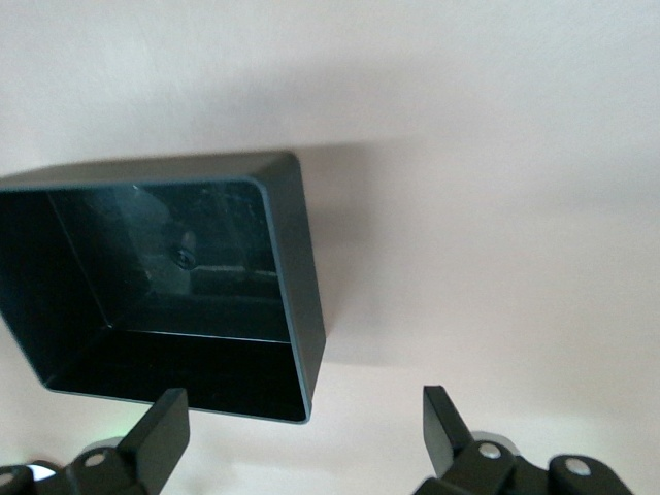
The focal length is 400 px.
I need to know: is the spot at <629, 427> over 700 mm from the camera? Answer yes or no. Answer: No
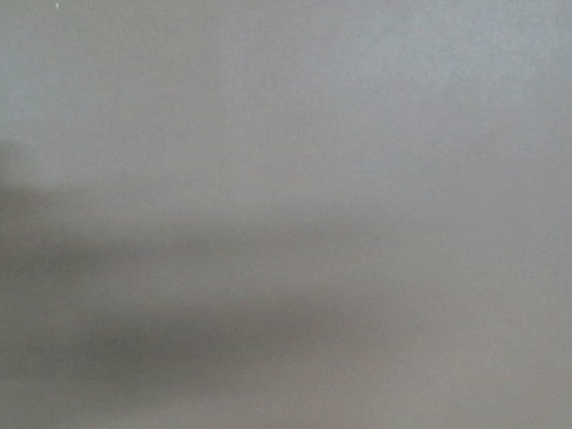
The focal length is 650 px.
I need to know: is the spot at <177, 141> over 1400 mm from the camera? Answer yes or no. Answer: No
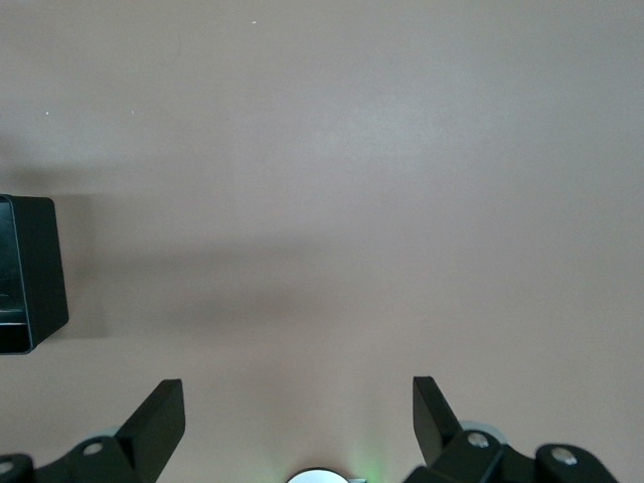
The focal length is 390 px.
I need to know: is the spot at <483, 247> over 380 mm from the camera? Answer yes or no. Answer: Yes
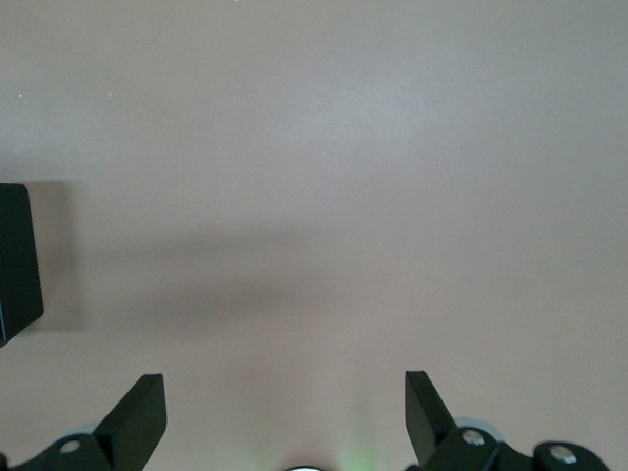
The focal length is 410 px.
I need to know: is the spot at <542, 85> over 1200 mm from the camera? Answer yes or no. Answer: No
